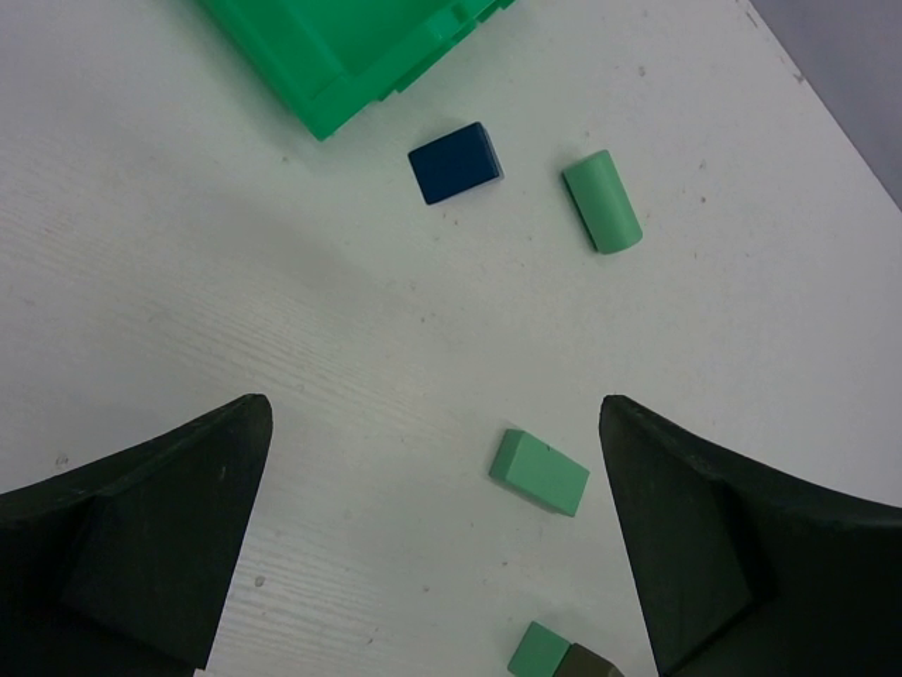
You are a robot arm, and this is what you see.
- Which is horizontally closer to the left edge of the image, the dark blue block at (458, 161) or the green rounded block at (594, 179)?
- the dark blue block
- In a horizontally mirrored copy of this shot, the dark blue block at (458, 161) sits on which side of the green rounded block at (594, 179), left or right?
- right
